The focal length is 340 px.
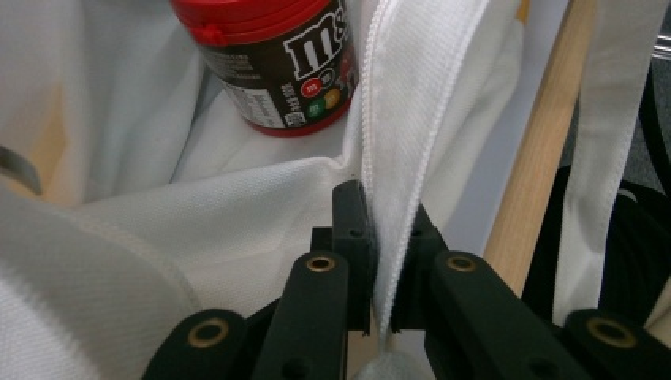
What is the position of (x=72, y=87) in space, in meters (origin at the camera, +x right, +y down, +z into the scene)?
(-0.111, -0.043, 0.143)

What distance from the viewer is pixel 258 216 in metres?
0.131

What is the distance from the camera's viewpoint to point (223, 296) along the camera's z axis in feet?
0.381

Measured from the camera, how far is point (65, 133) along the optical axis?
0.144 m

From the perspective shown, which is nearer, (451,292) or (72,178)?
(451,292)

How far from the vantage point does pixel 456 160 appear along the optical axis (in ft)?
0.477

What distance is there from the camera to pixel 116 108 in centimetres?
15.8

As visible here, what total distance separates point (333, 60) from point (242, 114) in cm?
5.4

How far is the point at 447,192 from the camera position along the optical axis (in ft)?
0.464

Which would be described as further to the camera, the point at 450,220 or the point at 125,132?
the point at 125,132

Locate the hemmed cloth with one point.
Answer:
(396, 159)

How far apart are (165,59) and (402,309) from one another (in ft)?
0.524

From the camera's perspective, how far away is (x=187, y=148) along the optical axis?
6.61 inches

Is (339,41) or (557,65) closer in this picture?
(339,41)

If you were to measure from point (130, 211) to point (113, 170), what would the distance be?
49mm

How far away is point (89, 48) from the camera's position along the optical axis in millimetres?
146

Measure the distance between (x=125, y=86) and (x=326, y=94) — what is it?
95 mm

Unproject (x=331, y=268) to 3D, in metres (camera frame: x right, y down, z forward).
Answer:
(-0.001, 0.016, 0.070)
